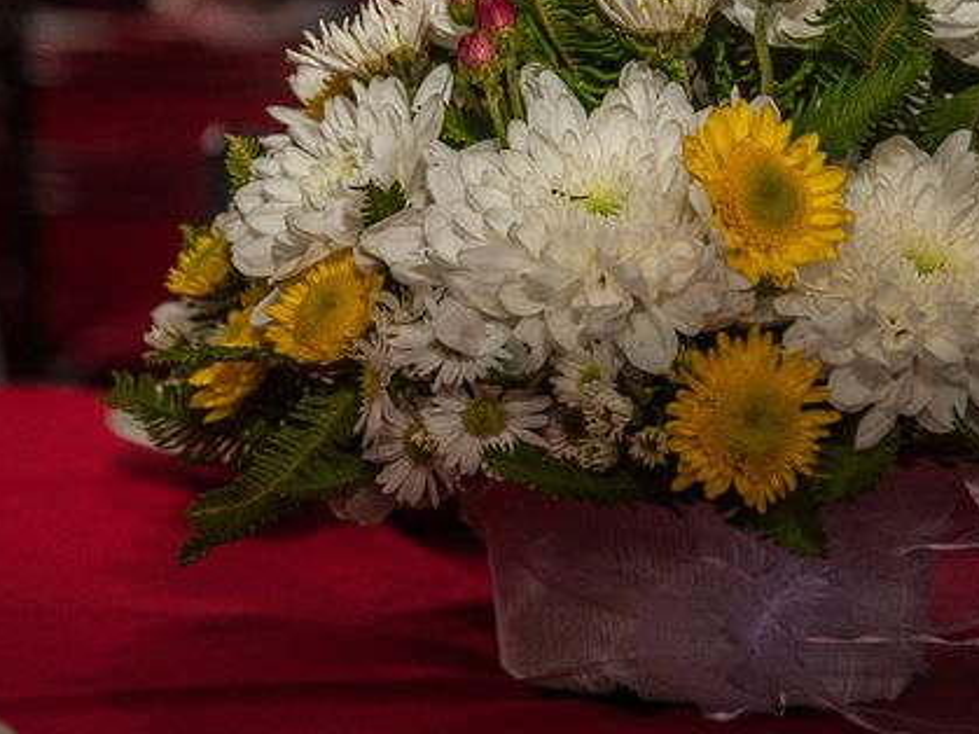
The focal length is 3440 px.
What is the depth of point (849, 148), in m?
1.07
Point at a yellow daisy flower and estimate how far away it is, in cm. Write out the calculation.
Pixel: (767, 190)
Edge pixels: (716, 108), (811, 260)
Apparent size = √((811 − 716)² + (260 − 108)²) = 179 px
True size ≈ 5.5 cm
Depth = focal length × true size ÷ apparent size = 3440 × 5.5 ÷ 179 = 105.7 cm
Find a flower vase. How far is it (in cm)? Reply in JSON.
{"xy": [746, 592], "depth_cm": 110.2}
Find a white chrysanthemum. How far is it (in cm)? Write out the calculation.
Pixel: (573, 227)
Edge pixels: (368, 232), (751, 288)
Apparent size = √((751 − 368)² + (288 − 232)²) = 387 px
True size ≈ 11.9 cm
Depth = focal length × true size ÷ apparent size = 3440 × 11.9 ÷ 387 = 105.8 cm
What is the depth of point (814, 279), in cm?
105.5
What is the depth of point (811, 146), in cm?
105.5
